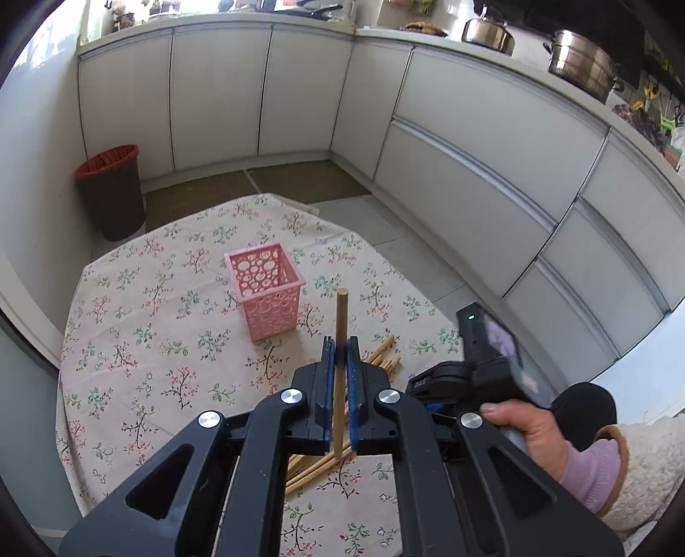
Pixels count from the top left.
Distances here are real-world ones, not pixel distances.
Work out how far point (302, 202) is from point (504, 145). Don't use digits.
eighty centimetres
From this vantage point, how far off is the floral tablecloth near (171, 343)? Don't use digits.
thirty centimetres
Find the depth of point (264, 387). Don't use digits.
thirty centimetres
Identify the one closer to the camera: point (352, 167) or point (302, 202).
point (302, 202)
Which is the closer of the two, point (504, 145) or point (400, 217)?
point (504, 145)
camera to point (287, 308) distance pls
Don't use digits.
thirty-two centimetres
